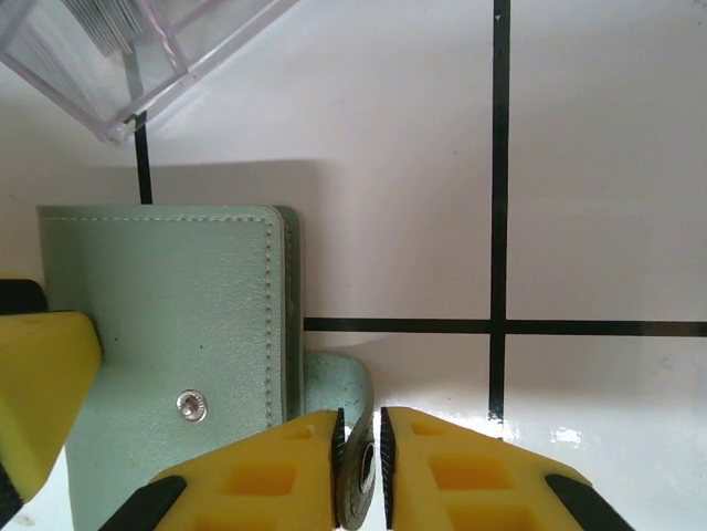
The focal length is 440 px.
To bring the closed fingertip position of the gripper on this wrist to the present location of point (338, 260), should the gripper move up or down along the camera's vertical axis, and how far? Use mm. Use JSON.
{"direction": "up", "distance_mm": 37}

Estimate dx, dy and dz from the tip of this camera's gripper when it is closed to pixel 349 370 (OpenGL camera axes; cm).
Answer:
(-0.3, 0.6, -3.1)

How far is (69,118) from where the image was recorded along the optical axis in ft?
0.422

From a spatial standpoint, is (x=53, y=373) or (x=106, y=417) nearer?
(x=53, y=373)

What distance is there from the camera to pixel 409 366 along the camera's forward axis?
122mm

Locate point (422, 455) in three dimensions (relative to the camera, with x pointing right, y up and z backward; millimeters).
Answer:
(11, -29, -69)

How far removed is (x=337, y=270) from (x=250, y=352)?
0.032m

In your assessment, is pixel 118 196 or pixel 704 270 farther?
pixel 118 196

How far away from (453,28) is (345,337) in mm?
85

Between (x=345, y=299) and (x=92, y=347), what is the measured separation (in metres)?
0.069

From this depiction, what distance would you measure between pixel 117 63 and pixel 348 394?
4.49 inches

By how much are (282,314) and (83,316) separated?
0.180 ft

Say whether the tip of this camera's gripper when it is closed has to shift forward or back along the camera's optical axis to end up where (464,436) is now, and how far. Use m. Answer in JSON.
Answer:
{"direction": "back", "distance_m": 0.019}

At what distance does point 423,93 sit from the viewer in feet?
0.363

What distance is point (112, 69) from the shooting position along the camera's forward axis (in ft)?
0.401

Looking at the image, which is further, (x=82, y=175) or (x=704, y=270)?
(x=82, y=175)

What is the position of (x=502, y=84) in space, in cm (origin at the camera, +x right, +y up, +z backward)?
(3.7, 4.6, -10.7)

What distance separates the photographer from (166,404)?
0.387 feet

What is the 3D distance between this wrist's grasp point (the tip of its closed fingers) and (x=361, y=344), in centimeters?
3.3

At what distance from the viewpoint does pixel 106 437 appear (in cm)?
12.5

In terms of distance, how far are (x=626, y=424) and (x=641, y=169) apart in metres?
0.066

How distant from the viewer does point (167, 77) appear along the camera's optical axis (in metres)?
0.119

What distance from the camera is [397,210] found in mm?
116

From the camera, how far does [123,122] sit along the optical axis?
124 mm

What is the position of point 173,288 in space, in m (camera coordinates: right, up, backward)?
(-0.046, -0.005, -0.112)
